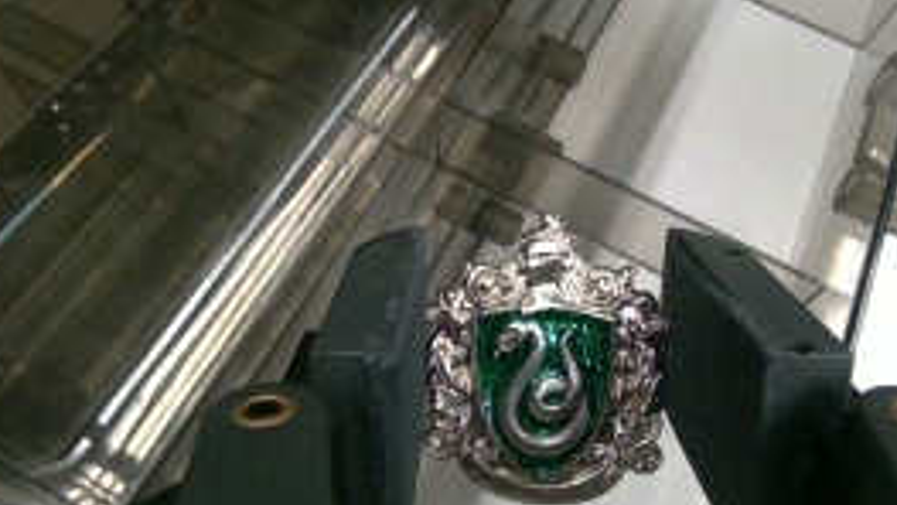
Question: What's the grasp width for the silver-and-green crest badge in cm? Roughly is fine.
Answer: 3 cm

